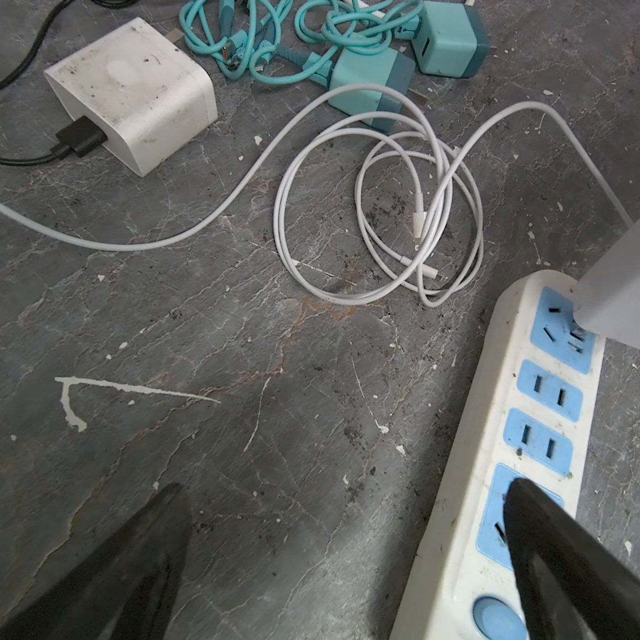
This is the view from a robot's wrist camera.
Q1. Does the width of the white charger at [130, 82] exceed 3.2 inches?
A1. Nope.

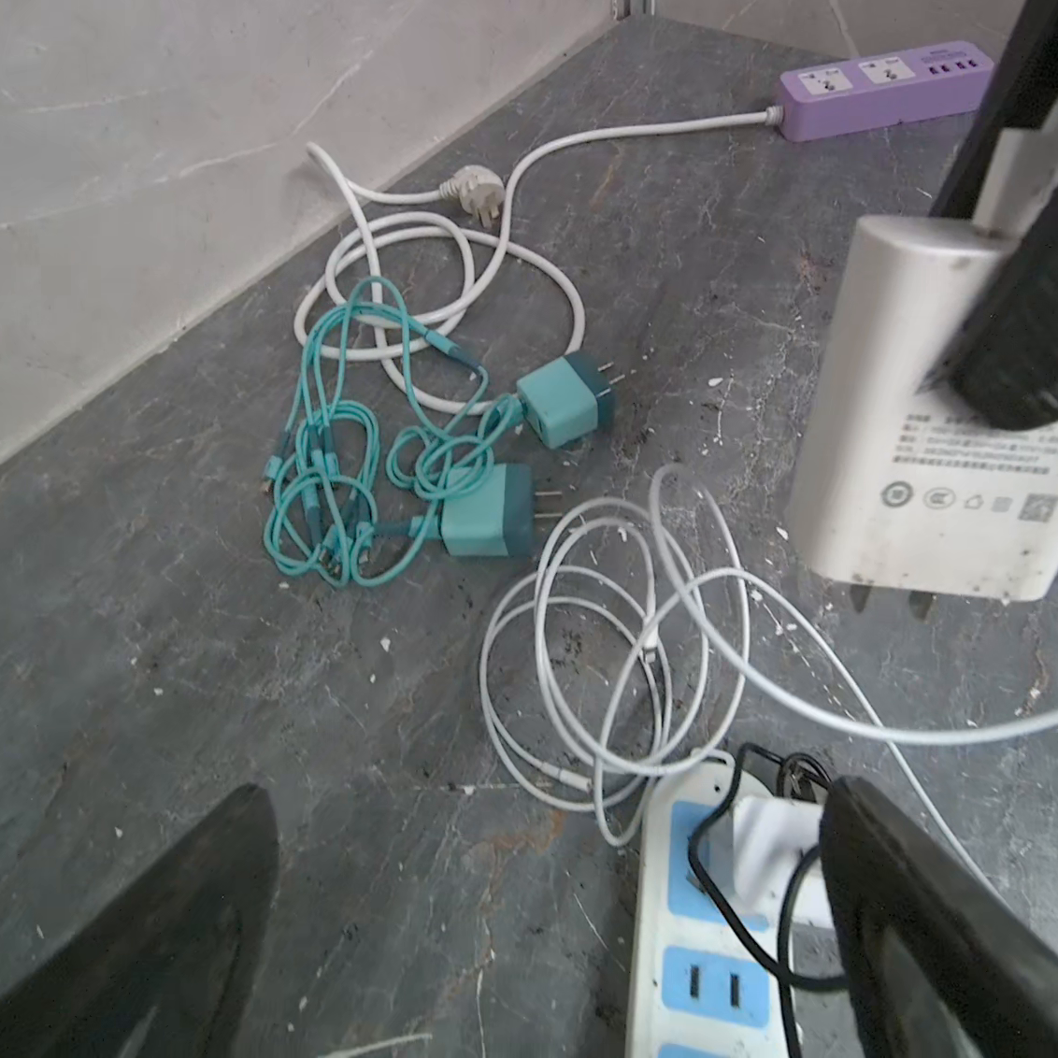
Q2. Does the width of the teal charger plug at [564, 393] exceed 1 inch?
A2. Yep.

